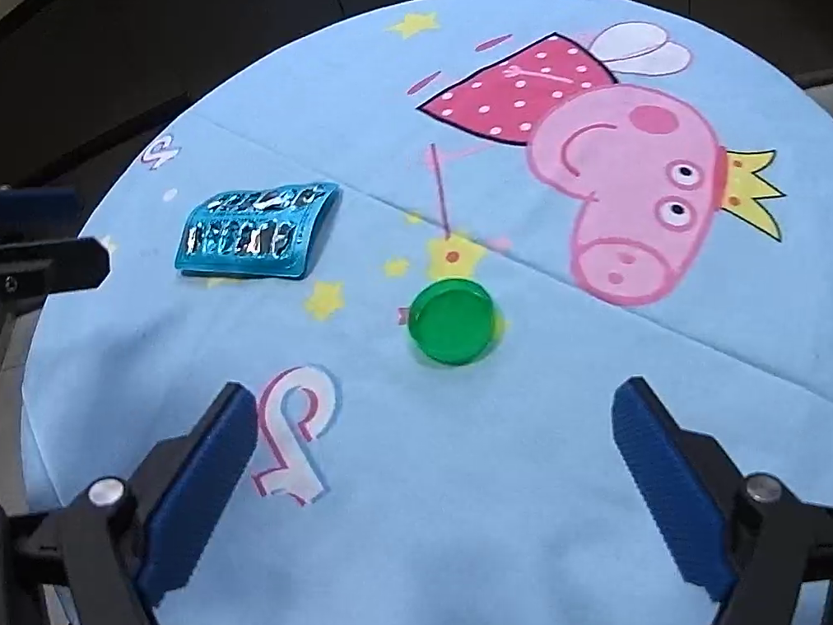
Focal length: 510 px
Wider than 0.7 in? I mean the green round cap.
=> yes
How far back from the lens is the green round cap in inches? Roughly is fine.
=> 9
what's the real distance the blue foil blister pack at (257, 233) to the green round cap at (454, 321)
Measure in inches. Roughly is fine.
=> 5
